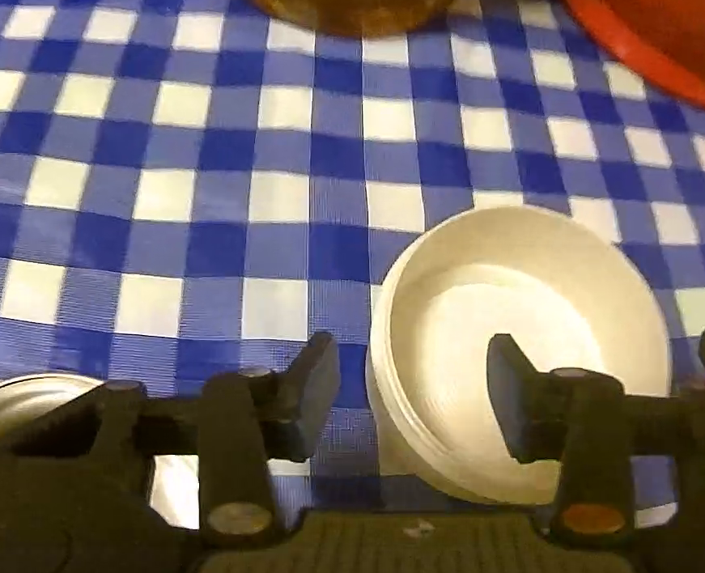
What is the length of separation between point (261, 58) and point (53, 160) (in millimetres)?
128

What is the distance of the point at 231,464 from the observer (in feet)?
0.256

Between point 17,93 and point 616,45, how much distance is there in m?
0.375

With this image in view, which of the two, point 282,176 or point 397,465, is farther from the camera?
point 282,176

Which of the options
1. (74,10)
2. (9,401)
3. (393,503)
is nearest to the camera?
(9,401)

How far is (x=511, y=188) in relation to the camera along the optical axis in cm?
30.3

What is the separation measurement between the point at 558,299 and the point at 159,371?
17.5 cm

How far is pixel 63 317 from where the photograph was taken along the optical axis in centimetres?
23.8

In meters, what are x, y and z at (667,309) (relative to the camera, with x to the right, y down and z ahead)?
(0.162, 0.016, 0.284)

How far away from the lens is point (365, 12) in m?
0.312

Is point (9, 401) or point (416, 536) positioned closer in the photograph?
point (416, 536)

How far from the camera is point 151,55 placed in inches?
12.05

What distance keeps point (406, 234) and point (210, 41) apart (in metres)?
0.160

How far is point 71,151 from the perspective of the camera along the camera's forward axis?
0.890 ft

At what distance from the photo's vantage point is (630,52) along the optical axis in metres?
0.352

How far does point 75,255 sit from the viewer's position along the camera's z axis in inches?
9.87

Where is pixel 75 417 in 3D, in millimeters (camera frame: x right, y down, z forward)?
(-46, 23, 92)

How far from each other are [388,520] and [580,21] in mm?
397

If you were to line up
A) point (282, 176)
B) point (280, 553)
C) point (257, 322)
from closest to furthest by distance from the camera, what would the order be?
point (280, 553) < point (257, 322) < point (282, 176)

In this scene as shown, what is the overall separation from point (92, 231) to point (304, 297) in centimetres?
10.2

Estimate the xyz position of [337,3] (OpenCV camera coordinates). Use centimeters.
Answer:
(-1.1, -15.4, 30.6)

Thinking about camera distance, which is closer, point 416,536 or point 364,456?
point 416,536

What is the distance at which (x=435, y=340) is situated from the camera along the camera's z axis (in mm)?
256
